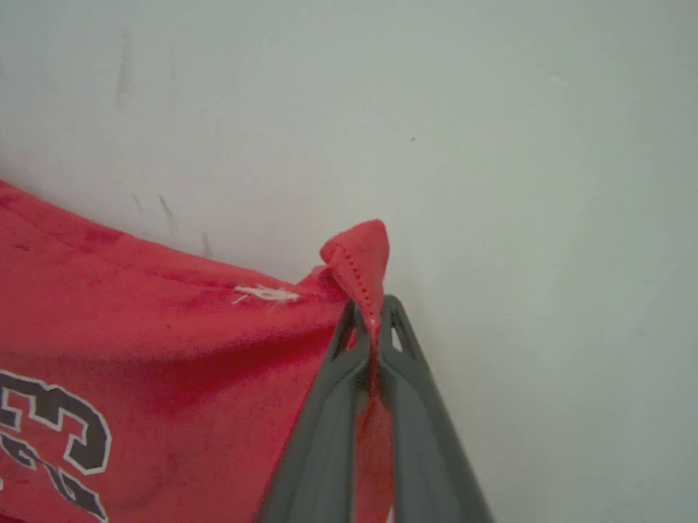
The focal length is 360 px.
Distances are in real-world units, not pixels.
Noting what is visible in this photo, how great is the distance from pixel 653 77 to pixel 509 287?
0.089m

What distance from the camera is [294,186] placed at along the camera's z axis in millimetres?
158

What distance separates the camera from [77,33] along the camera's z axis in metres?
0.155

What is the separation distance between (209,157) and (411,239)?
93 millimetres

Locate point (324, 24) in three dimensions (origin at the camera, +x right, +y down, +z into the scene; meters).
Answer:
(-0.009, -0.086, 0.137)

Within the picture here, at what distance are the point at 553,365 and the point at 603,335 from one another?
0.025 meters

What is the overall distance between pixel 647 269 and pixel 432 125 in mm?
107

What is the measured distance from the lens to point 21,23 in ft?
0.520

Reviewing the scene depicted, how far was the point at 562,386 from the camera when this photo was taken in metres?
0.155

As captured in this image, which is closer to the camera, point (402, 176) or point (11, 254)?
point (402, 176)

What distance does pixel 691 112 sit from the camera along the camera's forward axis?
11.9 cm

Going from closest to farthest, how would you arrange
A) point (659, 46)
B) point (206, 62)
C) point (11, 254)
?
point (659, 46) < point (206, 62) < point (11, 254)

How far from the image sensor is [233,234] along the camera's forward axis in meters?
0.170

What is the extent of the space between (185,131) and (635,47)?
6.75 inches

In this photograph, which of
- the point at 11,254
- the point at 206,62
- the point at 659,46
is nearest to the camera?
the point at 659,46

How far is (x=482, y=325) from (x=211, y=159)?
0.139 m

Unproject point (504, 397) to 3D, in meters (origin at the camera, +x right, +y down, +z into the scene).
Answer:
(0.074, 0.065, 0.163)

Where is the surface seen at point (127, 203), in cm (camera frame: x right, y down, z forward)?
(-10.2, -2.6, 17.5)

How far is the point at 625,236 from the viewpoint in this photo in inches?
5.39

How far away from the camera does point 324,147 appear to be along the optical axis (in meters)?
0.151

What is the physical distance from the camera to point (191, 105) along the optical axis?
157 mm

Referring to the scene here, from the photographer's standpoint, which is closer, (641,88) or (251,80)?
(641,88)
